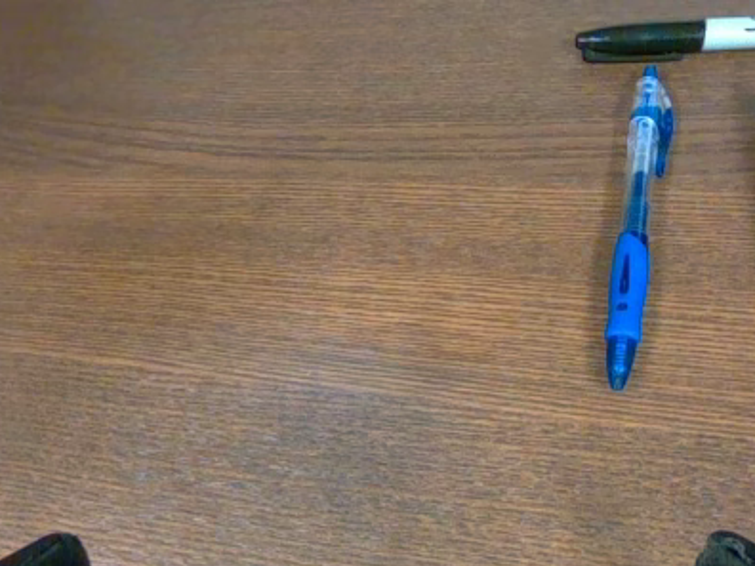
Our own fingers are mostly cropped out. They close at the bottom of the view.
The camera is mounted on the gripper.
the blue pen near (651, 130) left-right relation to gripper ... right
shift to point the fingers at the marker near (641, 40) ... 0.10 metres right and 0.07 metres up
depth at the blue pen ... 0.23 metres
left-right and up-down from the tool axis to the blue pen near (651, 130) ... 0.09 metres right and 0.04 metres up
